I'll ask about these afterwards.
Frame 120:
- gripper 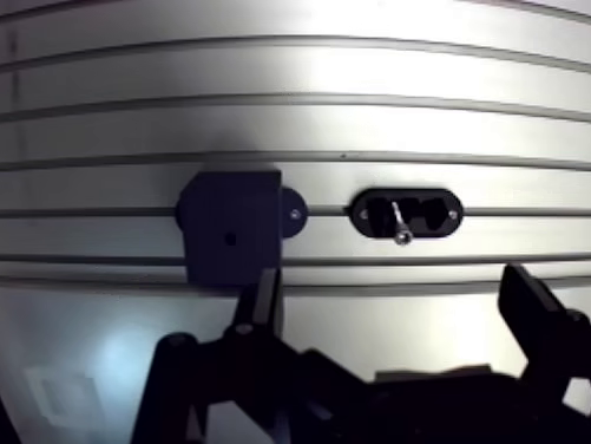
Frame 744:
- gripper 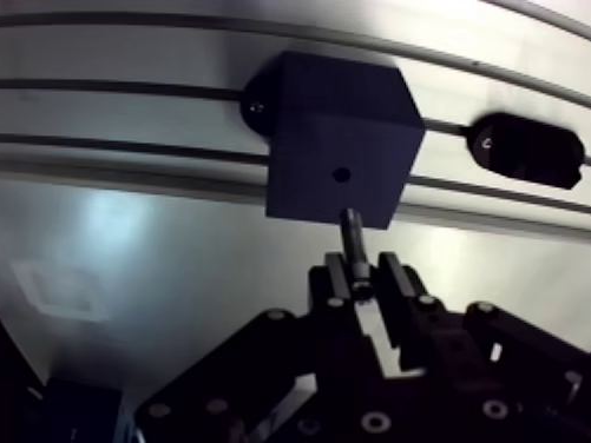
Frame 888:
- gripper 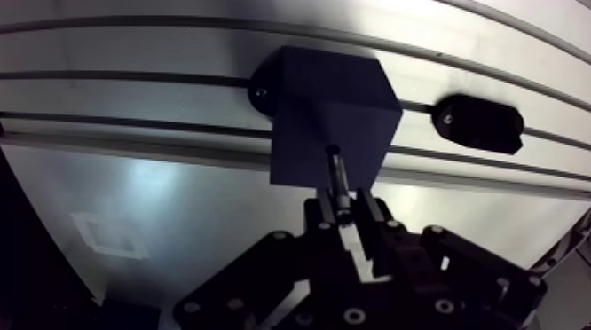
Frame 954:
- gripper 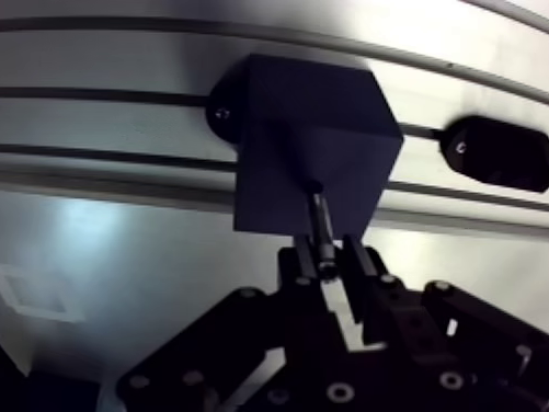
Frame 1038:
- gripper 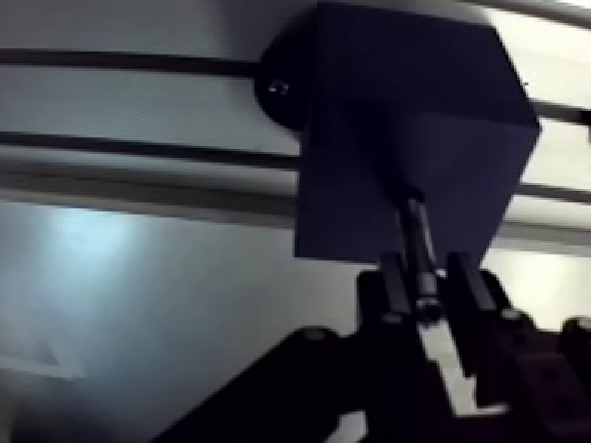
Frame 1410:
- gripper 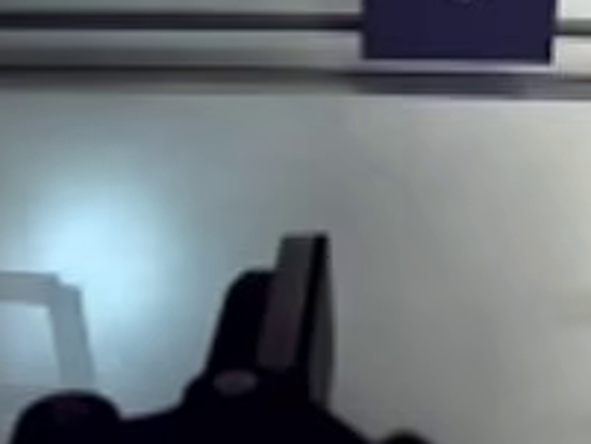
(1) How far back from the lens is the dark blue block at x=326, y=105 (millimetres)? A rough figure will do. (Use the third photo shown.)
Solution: Approximately 196 mm.
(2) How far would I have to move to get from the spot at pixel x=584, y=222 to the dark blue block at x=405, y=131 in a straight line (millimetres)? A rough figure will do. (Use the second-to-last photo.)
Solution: The distance is about 177 mm.
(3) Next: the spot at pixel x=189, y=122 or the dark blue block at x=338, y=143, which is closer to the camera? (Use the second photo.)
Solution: Pretty sure it's the dark blue block at x=338, y=143.
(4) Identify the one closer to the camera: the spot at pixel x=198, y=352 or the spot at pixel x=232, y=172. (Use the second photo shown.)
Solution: The spot at pixel x=232, y=172 is closer to the camera.
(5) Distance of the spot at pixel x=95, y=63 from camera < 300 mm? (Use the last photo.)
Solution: No
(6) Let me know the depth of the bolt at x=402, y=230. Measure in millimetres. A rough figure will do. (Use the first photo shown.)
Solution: Close to 356 mm.
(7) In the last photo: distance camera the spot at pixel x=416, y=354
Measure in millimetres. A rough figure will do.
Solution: That's 580 mm.
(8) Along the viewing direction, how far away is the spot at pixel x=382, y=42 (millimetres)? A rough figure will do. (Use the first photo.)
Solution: It's about 362 mm away.
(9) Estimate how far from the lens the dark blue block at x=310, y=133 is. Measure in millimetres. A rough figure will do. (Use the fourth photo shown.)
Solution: 189 mm, roughly.
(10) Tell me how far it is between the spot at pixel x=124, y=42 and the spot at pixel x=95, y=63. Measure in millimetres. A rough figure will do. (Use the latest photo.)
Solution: I get 18 mm.
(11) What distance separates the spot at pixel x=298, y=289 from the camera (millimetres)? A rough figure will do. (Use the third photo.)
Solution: I'd say 479 mm.
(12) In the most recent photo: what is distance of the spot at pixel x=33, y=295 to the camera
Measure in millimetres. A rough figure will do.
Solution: Its depth is about 580 mm.
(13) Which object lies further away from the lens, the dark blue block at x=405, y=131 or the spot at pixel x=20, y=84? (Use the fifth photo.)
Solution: The spot at pixel x=20, y=84, I'd say.
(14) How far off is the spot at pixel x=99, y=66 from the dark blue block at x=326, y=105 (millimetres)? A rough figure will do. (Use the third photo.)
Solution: Approximately 192 mm.
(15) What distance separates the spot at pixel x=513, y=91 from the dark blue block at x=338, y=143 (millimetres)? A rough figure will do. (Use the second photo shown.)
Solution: Looks like 145 mm.
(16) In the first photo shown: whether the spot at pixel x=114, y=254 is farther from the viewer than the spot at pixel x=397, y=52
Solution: Yes
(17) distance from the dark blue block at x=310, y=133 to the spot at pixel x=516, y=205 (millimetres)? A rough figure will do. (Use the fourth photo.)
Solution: Estimated: 239 mm.
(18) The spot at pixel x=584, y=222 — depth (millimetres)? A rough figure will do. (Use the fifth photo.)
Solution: About 303 mm.
